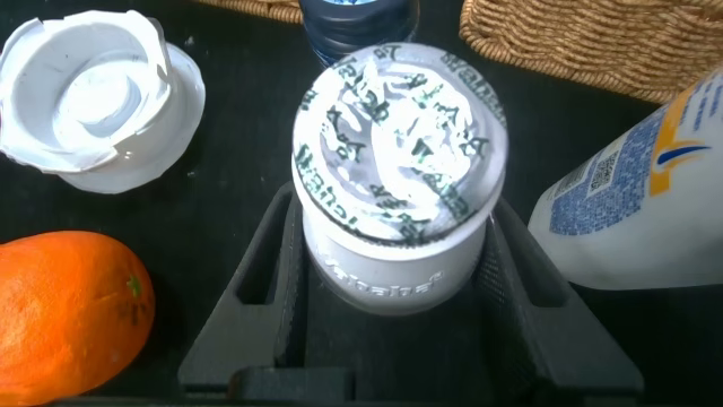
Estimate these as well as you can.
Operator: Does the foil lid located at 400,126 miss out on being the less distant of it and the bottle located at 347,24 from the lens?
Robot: no
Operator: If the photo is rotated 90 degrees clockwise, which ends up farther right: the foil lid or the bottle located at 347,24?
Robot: the bottle
